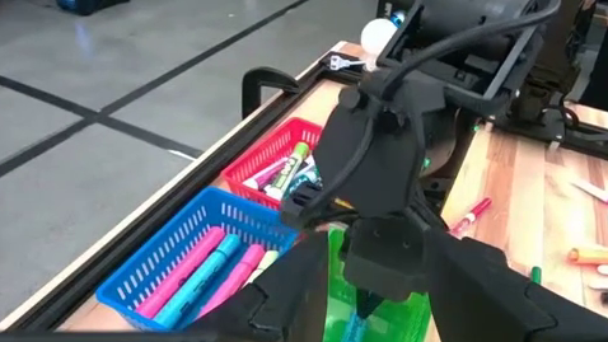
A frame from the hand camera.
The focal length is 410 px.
Tell me whether the blue plastic tray at (216,207) is left or right of the end effector.
Answer:
Left.
Tell me whether the green tray at (397,322) is left or right of the end effector.
Answer:
Right.
Before grasping, in my camera's picture, do I need to go up or down to point straight at the green tray at (397,322)?
Answer:
Down.
Robot self-check: advance 40 cm in gripper direction; still short of the green tray at (397,322)? (yes/no)
Answer:
No.
